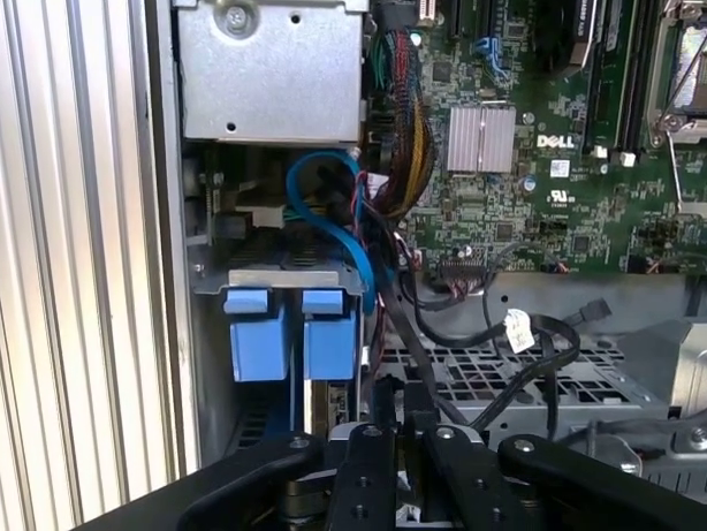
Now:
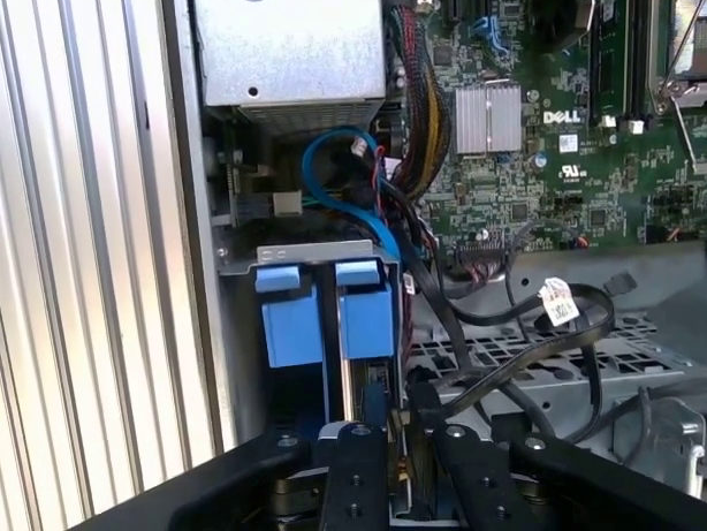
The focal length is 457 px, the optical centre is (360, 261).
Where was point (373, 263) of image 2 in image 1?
[339, 293]
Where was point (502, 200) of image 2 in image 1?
[488, 219]
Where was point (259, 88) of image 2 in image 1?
[237, 124]
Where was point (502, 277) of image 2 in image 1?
[482, 292]
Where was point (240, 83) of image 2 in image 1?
[219, 118]
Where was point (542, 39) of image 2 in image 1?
[540, 67]
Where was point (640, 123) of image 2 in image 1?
[632, 156]
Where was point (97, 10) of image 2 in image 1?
out of view
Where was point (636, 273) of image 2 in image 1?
[615, 300]
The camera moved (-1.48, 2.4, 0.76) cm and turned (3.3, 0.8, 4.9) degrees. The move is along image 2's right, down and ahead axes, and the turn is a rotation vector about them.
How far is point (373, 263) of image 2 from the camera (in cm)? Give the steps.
Match in image 1: (339, 293)
Lens distortion: small
With the camera's turn undone = (339, 293) rotated by (-3.3, -0.8, -4.9) degrees = (336, 322)
Parallax in y = 322 - 263 = 59 px
Pixels from centre = 322 - 261 = 61 px
Depth = (focal length × move down - pixels from centre × move ahead) / parallax = (457 × 2.4 - 61 × 0.76) / 59 = (1096.8 - 46.36) / 59 = 1050.44 / 59 = 17.8 cm
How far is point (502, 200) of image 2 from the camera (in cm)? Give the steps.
Match in image 1: (488, 219)
Lens distortion: small
With the camera's turn undone = (488, 219) rotated by (-3.3, -0.8, -4.9) degrees = (478, 235)
Parallax in y = 235 - 200 = 35 px
Pixels from centre = 235 - 261 = -26 px
Depth = (focal length × move down - pixels from centre × move ahead) / parallax = (457 × 2.4 - (-26) × 0.76) / 35 = (1096.8 - (-19.76)) / 35 = 1116.56 / 35 = 31.9 cm
